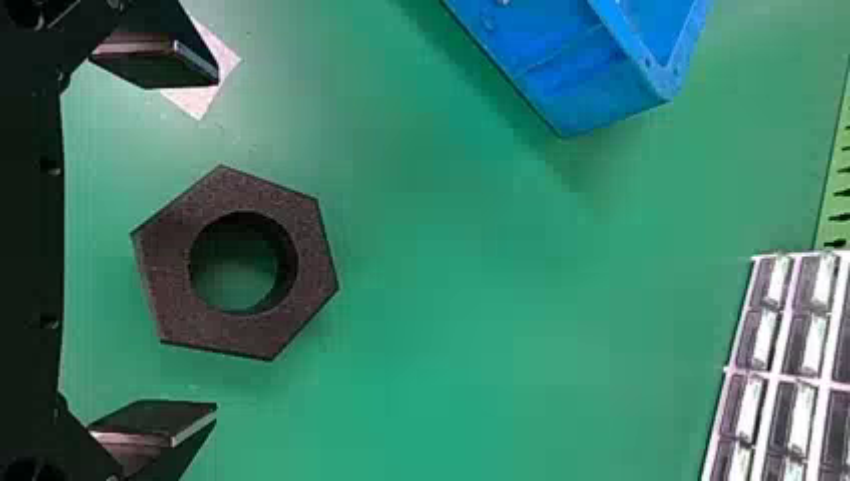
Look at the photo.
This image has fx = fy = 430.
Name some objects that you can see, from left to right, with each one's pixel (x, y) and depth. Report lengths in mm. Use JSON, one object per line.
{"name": "pink paper piece", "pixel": [195, 103], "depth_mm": 245}
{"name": "black hexagonal nut", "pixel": [291, 221], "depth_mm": 219}
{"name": "blue plastic bin", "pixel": [584, 65], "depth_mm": 322}
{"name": "clear plastic part", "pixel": [754, 387], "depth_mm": 465}
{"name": "clear plastic part", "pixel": [768, 321], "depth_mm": 494}
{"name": "clear plastic part", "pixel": [782, 265], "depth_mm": 521}
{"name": "clear plastic part", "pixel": [802, 409], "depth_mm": 427}
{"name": "clear plastic part", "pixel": [818, 325], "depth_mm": 457}
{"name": "white tray", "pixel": [824, 383], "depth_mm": 427}
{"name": "clear plastic part", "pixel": [826, 265], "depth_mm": 484}

